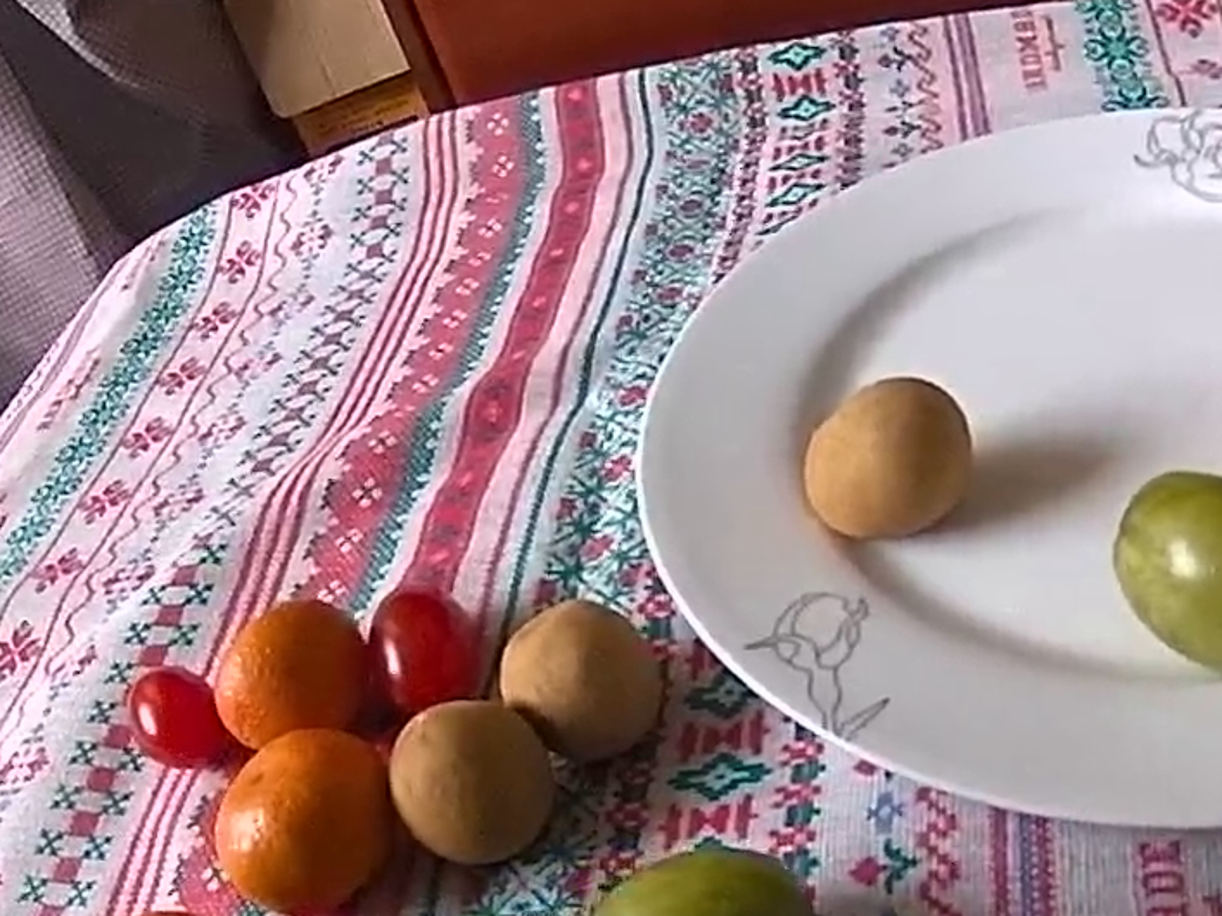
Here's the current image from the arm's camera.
> gripper aperture needed for the brown fruit at [470, 778], in inches?
1.0
> Depth to the green fruit at [1219, 567], please. [inches]
6.9
> How much distance lies between the green fruit at [1219, 567] and the brown fruit at [470, 778], point to point, in inches?
4.6
> Quick one: the brown fruit at [470, 778] or the white plate at [1132, 294], which is farther out from the camera?
white plate
